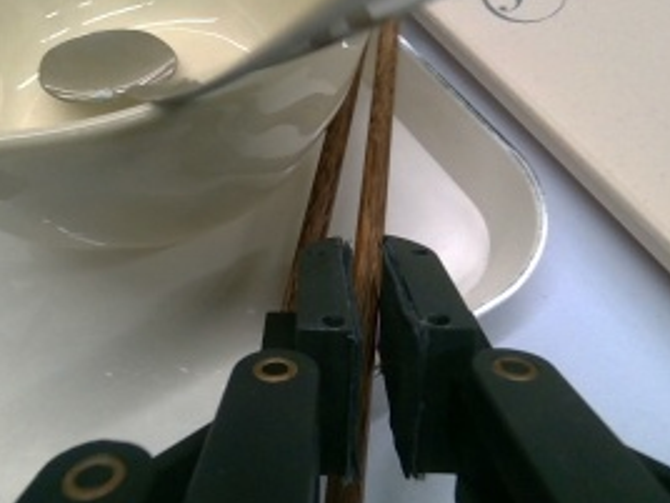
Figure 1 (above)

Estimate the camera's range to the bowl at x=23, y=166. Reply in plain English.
74 mm from the camera.
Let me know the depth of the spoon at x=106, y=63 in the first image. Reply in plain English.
About 147 mm.
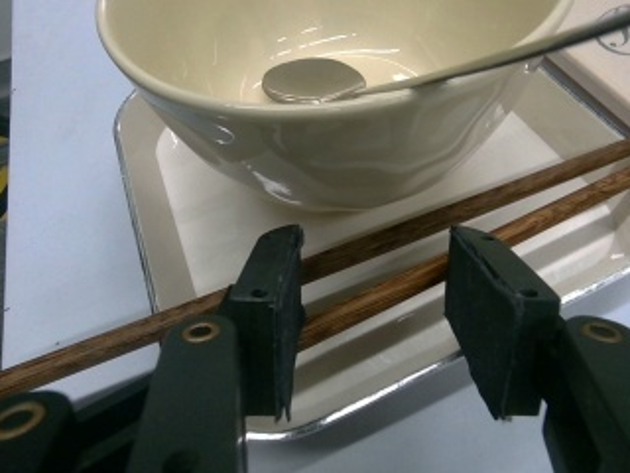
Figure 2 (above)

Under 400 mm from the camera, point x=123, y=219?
Yep
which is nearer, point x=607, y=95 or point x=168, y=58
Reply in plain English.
Point x=168, y=58, by the look of it.
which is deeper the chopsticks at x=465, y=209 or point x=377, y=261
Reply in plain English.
Point x=377, y=261, it's more distant.
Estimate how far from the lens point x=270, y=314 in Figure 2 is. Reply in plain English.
Estimated at 71 mm.
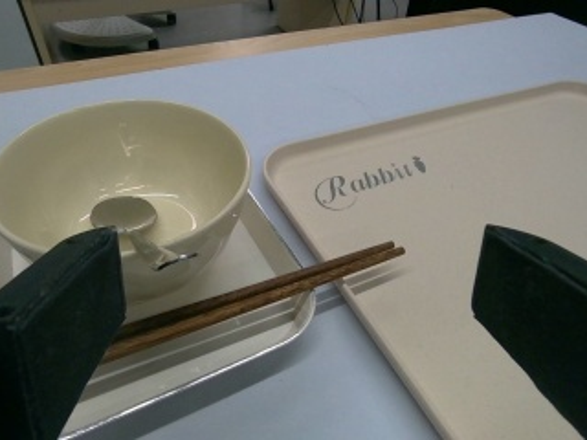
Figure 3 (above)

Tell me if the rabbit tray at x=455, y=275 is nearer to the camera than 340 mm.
Yep
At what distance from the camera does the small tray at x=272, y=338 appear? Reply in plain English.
It's roughly 200 mm from the lens.
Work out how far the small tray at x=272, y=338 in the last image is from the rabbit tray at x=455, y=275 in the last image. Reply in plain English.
Approximately 118 mm.
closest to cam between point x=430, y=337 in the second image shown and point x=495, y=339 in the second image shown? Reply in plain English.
Point x=495, y=339 in the second image shown sits closer.
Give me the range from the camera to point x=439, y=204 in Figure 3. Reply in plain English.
288 mm, roughly.
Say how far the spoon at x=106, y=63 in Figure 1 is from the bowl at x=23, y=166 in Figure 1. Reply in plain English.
Just about 85 mm.
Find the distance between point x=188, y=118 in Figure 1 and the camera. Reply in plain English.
77 mm, roughly.
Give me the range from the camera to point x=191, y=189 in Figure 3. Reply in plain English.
About 241 mm.
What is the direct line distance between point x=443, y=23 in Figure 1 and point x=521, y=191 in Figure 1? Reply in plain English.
It's about 71 mm.
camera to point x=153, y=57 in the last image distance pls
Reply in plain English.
It's 453 mm away.
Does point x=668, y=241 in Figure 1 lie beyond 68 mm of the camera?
Yep
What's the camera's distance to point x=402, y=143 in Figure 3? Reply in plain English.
Approximately 337 mm.
